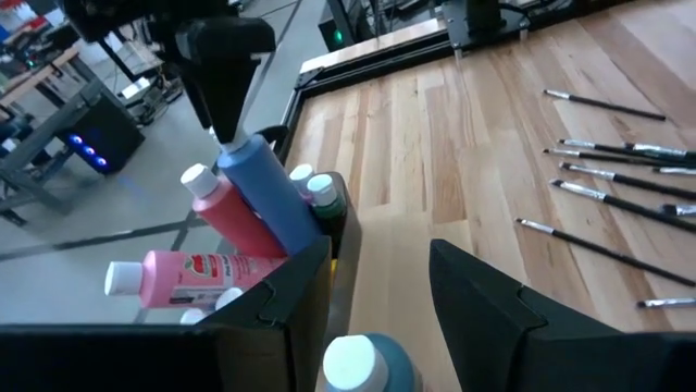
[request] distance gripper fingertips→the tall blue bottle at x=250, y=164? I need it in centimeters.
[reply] Estimated at 23.1 centimetres.
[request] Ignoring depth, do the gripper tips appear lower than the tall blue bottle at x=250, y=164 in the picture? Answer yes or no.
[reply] Yes.
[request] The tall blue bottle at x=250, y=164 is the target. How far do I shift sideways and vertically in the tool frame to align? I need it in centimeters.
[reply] It's 9.9 centimetres left and 2.3 centimetres down.
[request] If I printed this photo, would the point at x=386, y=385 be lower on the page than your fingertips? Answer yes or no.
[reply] Yes.
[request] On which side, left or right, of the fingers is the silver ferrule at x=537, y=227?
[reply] I'd say right.
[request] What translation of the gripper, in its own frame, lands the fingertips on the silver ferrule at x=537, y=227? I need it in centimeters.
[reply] It's 17.7 centimetres right, 9.1 centimetres down and 22.6 centimetres forward in the gripper's frame.
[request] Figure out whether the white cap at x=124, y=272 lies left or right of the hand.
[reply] For the white cap at x=124, y=272, it's left.
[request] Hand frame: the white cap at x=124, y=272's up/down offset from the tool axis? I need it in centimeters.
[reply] About 9.8 centimetres down.
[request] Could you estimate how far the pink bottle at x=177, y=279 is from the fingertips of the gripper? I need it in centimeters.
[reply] Around 24.7 centimetres to the pink bottle at x=177, y=279.
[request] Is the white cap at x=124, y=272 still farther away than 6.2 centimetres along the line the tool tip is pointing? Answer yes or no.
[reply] Yes
